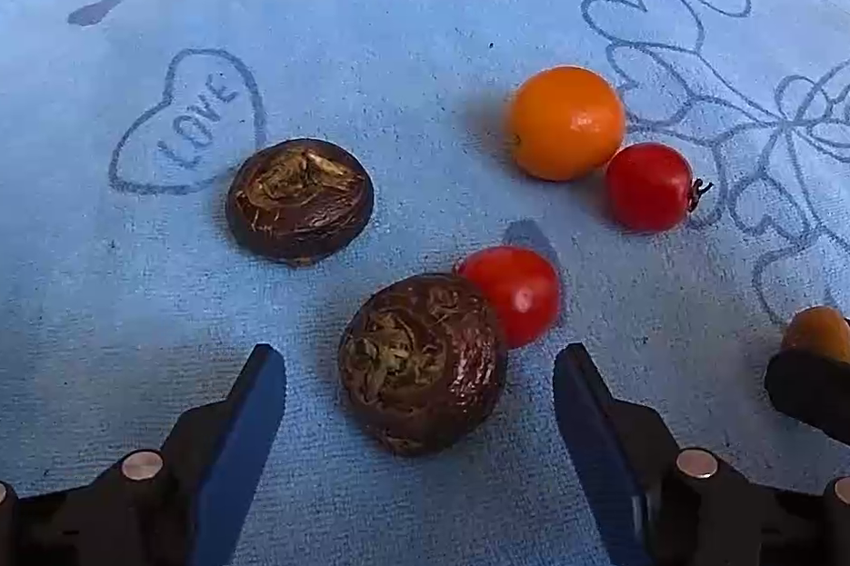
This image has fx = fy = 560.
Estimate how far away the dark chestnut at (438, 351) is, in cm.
12.3
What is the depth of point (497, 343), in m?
0.117
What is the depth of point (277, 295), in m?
0.150
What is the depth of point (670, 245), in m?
0.166
